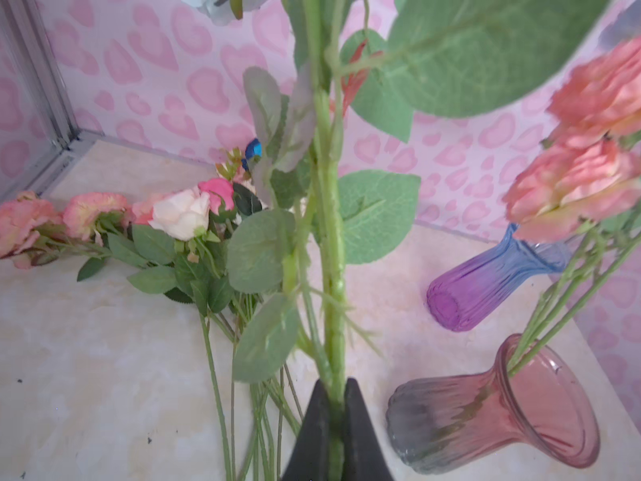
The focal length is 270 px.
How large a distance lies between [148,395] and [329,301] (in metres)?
0.348

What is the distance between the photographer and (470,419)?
0.270 m

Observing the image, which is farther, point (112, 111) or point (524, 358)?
point (112, 111)

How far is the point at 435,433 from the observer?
305 millimetres

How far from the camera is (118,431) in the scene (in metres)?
0.296

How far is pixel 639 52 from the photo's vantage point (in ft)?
0.432

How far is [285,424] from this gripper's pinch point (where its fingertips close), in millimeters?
302

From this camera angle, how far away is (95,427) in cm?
29.3

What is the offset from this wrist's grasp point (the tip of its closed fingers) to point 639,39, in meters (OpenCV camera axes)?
(0.169, -0.153, 0.043)

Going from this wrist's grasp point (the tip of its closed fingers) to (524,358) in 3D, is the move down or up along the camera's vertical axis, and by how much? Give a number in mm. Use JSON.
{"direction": "down", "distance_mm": 54}

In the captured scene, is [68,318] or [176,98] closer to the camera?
[68,318]

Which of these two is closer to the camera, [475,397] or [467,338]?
[475,397]

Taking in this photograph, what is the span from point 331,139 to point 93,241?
1.437 feet

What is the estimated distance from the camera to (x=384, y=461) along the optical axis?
61mm

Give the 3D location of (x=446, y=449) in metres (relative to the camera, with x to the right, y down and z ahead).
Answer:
(0.143, 0.219, 0.295)

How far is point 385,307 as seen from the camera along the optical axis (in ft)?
1.611

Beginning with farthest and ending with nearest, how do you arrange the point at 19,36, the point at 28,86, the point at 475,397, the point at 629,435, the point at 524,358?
the point at 629,435, the point at 28,86, the point at 19,36, the point at 475,397, the point at 524,358

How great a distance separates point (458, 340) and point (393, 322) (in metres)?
0.140

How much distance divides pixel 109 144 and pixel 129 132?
0.043m

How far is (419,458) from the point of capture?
12.88 inches

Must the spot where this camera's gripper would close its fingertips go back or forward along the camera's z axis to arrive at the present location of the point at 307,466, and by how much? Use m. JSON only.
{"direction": "back", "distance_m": 0.033}

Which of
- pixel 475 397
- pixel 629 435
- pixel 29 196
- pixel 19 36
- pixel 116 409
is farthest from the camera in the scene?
pixel 629 435

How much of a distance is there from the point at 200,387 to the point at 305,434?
12.92 inches

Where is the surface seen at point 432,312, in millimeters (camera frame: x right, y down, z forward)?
(217, 130, 507)

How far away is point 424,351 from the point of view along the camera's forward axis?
0.464 m

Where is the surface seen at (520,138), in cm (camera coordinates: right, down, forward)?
(42.0, -19.9, 54.0)

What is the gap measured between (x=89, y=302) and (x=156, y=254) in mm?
97
